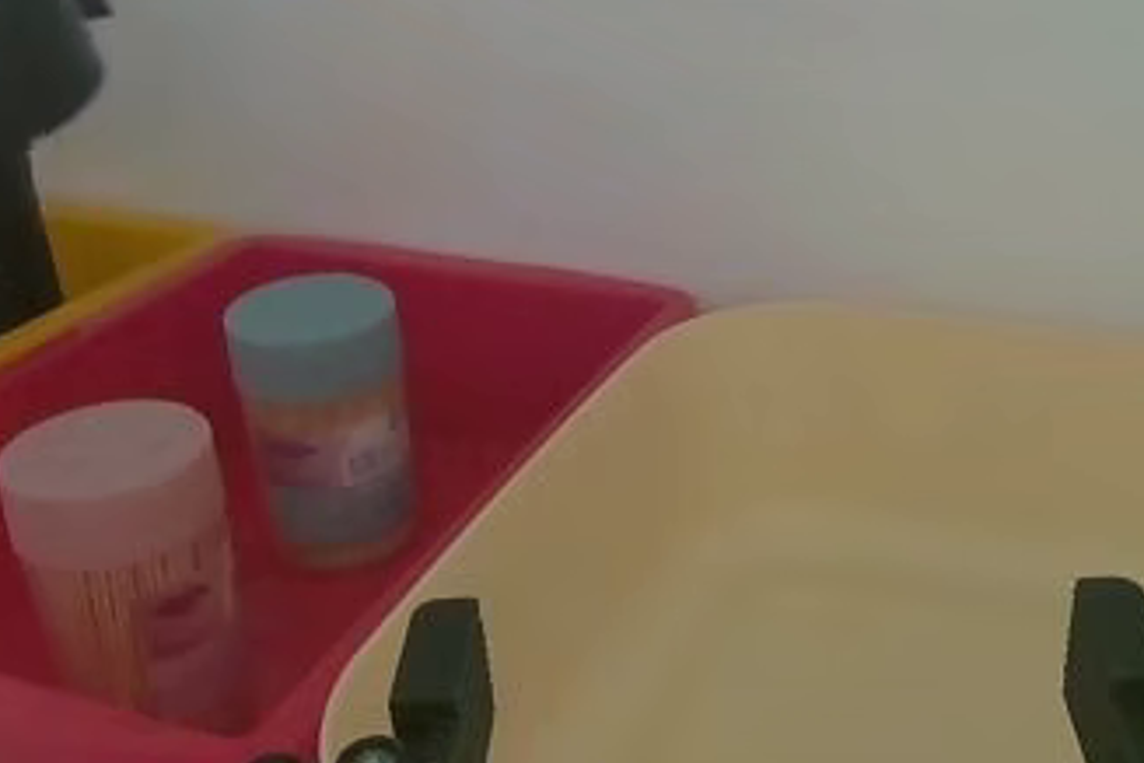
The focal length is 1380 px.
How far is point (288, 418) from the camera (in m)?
0.395
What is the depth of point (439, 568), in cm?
29.6
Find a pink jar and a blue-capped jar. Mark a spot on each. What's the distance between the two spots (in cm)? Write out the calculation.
Pink jar: pixel (113, 495), depth ≈ 31.5 cm
Blue-capped jar: pixel (316, 355), depth ≈ 38.8 cm
Difference across the image ≈ 4.2 cm
Depth difference = 38.8 - 31.5 = 7.3 cm
Total distance = sqrt(difference across the image^2 + depth difference^2) = sqrt(4.2^2 + 7.3^2) = 8.4 cm
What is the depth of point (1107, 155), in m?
0.402
